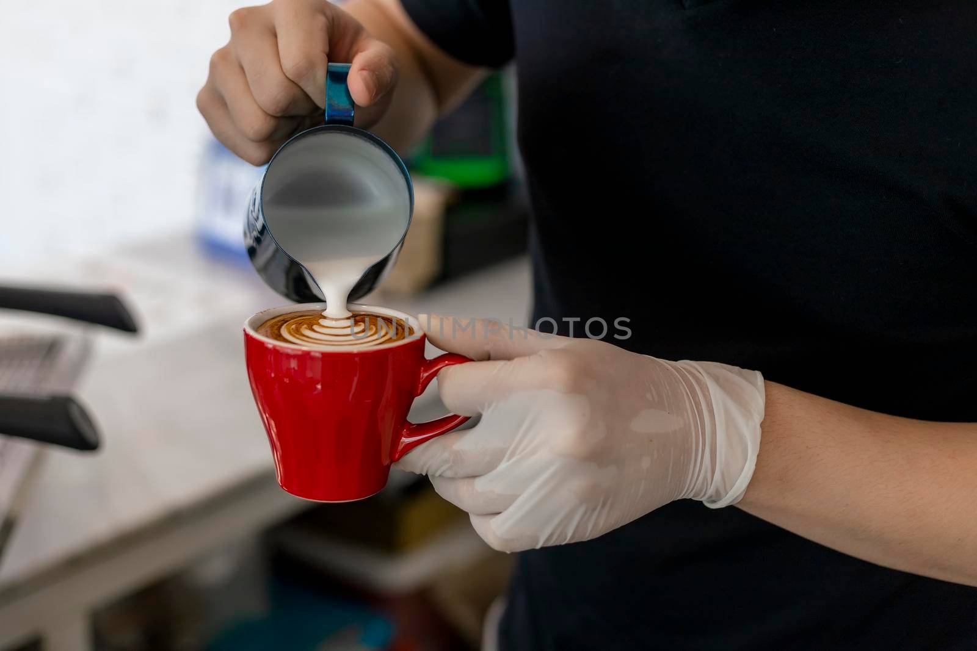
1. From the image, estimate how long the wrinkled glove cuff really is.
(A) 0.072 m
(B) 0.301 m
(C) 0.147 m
(A) 0.072 m
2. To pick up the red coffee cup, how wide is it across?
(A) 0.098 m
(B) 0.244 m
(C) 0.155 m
(A) 0.098 m
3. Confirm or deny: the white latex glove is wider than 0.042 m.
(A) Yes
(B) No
(A) Yes
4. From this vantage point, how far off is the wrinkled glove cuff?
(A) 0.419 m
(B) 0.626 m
(B) 0.626 m
